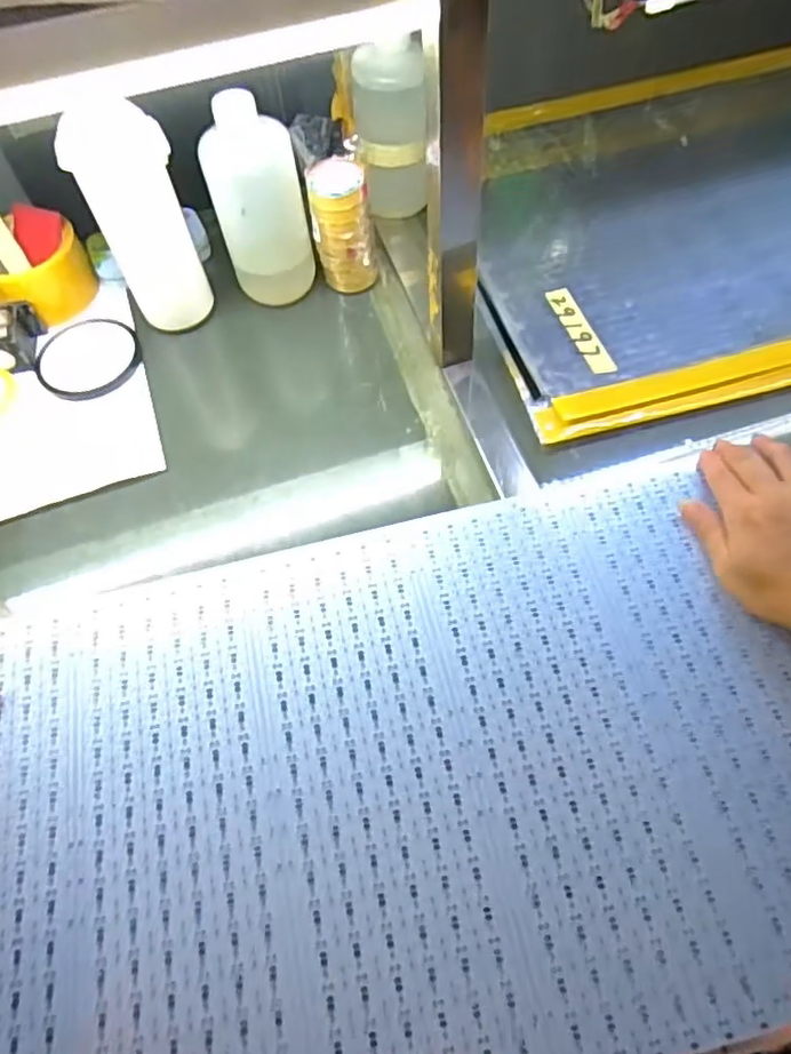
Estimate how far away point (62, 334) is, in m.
0.621
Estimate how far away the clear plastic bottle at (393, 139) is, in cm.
63.5
